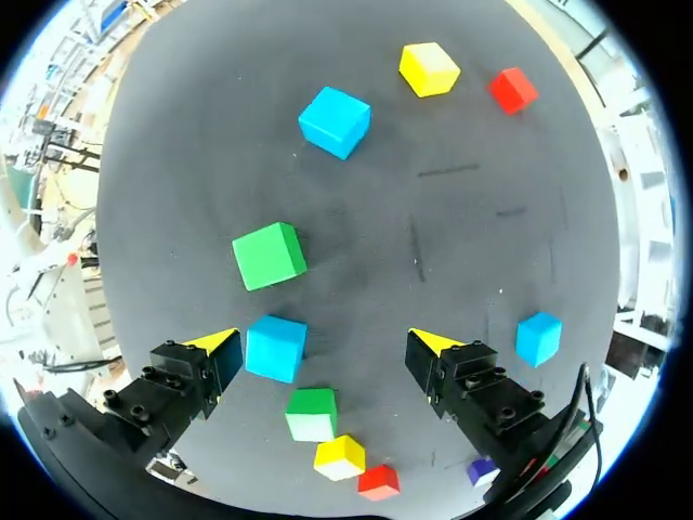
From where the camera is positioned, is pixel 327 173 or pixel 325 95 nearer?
pixel 325 95

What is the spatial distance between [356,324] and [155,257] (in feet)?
0.573

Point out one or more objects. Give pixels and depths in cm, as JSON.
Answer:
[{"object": "blue cube", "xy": [275, 348], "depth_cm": 11.5}]

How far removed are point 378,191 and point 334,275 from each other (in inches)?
2.36

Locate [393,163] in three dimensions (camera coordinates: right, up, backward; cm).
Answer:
(4.0, 5.7, -13.6)

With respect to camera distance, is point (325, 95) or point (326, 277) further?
point (326, 277)

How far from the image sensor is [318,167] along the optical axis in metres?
0.141

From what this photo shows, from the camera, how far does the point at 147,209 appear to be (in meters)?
0.156

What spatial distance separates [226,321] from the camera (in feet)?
0.495

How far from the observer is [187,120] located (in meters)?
0.150

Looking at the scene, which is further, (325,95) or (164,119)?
(164,119)

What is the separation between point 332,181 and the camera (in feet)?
0.460

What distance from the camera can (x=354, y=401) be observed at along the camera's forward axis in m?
0.145

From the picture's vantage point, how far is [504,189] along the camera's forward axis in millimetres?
129

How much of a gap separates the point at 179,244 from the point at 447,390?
193 mm

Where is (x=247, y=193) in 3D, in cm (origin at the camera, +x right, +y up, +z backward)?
(-5.7, 4.0, -14.6)

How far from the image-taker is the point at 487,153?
0.422ft

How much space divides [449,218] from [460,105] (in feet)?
0.308
